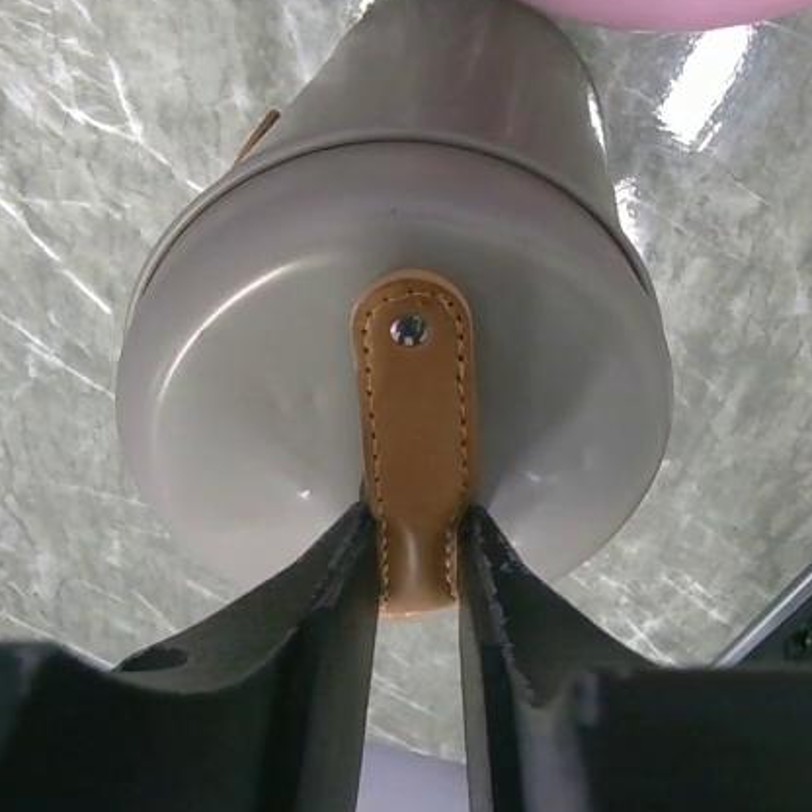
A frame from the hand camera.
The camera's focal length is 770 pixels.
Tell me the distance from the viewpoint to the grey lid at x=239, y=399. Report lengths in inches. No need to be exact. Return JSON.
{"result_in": 5}
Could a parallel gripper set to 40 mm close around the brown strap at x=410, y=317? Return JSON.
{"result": true}
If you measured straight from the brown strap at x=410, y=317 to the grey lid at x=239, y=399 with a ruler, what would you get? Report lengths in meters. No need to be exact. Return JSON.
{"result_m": 0.04}
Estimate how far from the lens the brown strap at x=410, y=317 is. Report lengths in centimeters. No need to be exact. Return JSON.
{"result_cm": 12}
